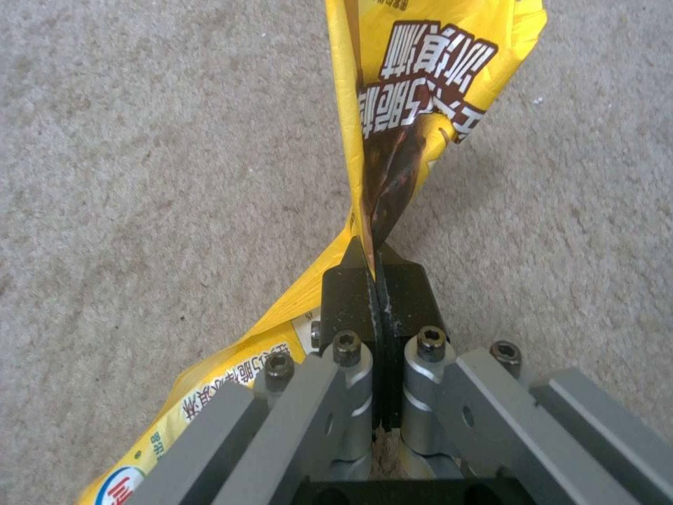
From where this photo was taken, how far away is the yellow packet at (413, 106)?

It's 11.3 centimetres away.

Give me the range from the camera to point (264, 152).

The depth is 15.9 centimetres.

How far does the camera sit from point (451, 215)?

Looks like 14.5 centimetres.

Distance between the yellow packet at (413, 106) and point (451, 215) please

4.7 centimetres or so.

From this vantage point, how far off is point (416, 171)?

Point (416, 171) sits about 11.8 centimetres away.

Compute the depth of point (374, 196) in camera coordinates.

Its depth is about 12.1 centimetres.

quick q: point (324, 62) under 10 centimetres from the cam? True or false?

false

